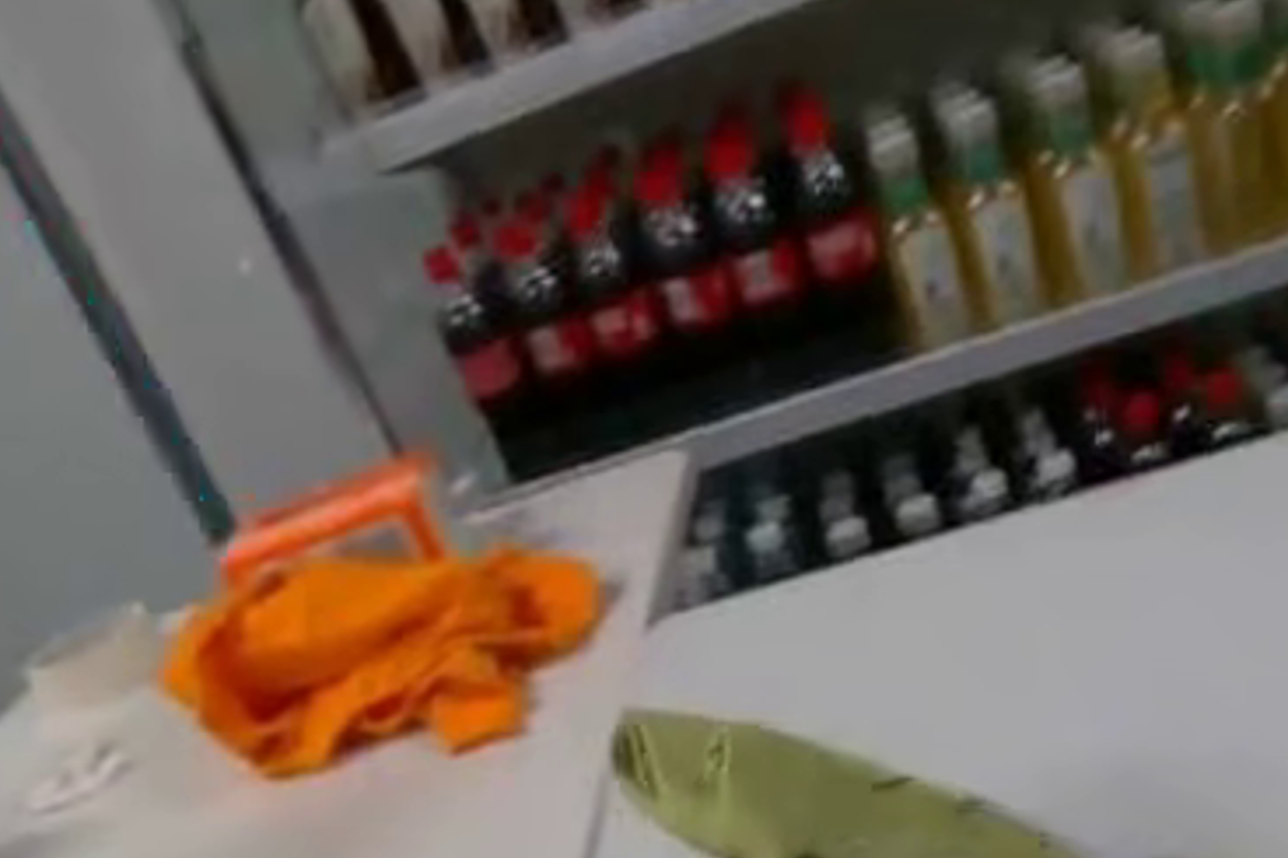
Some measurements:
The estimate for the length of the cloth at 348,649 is 0.247 metres.
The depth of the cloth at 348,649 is 0.661 metres.
